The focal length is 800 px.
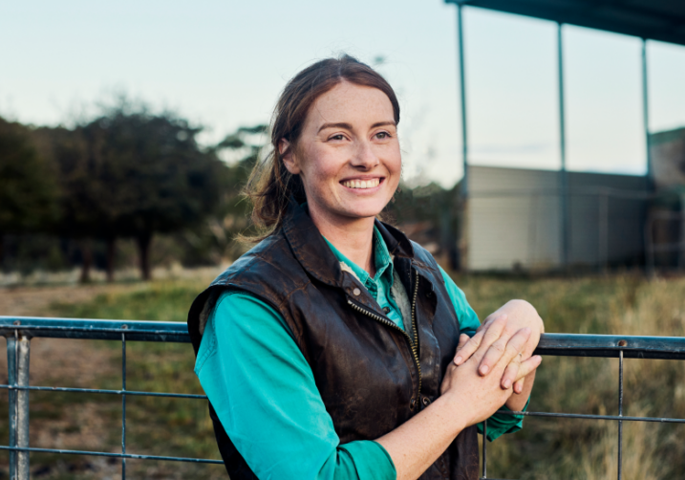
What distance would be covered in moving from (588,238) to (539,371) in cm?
1380

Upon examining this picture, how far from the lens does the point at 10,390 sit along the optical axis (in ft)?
7.87

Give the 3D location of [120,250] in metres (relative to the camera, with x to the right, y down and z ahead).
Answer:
(-14.28, 0.65, 51.58)

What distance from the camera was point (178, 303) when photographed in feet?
50.3

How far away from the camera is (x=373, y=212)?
1.79 meters

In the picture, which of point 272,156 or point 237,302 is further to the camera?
point 272,156

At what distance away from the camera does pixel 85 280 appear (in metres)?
26.6

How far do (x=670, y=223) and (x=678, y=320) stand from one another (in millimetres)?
12814

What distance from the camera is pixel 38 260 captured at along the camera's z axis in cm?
4171

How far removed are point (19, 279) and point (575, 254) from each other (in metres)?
18.4

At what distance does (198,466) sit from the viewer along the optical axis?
19.1 ft

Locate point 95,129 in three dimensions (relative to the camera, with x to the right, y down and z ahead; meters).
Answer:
(-9.10, -4.05, 29.53)

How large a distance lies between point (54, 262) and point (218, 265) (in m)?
26.3

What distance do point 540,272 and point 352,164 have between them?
1693 centimetres

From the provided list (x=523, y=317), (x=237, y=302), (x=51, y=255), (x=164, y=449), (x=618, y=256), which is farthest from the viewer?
(x=51, y=255)

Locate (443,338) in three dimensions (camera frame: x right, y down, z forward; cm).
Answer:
(24, 23, 186)

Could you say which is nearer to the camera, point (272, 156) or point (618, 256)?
point (272, 156)

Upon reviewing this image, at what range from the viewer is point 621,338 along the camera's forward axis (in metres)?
1.99

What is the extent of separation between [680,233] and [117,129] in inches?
776

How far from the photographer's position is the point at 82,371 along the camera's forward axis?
8988 mm

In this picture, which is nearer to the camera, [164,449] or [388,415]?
[388,415]

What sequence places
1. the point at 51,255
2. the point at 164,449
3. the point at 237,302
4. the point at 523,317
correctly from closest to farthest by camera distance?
the point at 237,302 < the point at 523,317 < the point at 164,449 < the point at 51,255

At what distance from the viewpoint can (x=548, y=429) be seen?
5942mm
